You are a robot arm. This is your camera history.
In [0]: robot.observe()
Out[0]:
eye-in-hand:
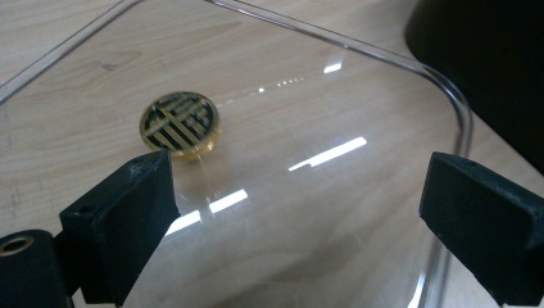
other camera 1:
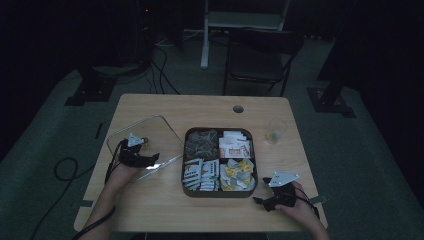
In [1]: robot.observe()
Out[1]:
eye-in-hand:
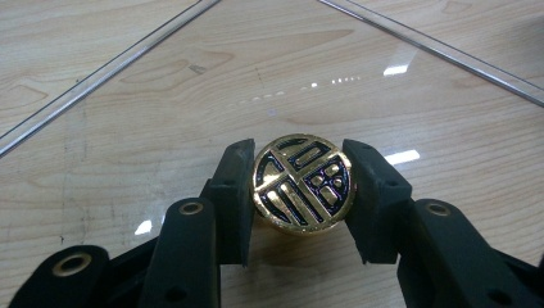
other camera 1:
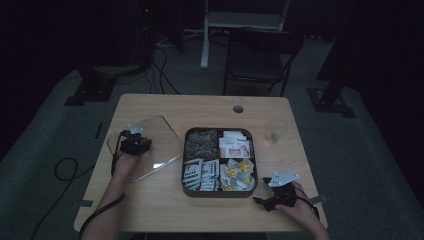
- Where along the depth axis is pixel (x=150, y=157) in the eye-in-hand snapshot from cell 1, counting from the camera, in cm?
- By my estimate, pixel (x=150, y=157) in the eye-in-hand snapshot from cell 1 is 12.7 cm from the camera.
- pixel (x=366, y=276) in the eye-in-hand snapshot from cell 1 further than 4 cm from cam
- yes
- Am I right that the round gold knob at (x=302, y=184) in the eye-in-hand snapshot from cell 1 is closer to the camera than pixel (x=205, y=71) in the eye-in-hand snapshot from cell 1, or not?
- yes
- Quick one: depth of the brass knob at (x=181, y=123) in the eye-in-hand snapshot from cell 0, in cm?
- The brass knob at (x=181, y=123) in the eye-in-hand snapshot from cell 0 appears at a camera distance of 11.6 cm.
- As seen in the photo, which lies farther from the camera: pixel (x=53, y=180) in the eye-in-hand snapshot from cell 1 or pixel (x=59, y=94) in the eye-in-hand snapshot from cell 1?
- Of pixel (x=53, y=180) in the eye-in-hand snapshot from cell 1 and pixel (x=59, y=94) in the eye-in-hand snapshot from cell 1, the more remote from the camera is pixel (x=59, y=94) in the eye-in-hand snapshot from cell 1.
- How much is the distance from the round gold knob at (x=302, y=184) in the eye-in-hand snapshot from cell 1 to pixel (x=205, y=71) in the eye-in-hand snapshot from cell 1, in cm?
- The round gold knob at (x=302, y=184) in the eye-in-hand snapshot from cell 1 and pixel (x=205, y=71) in the eye-in-hand snapshot from cell 1 sit about 10.4 cm from each other.
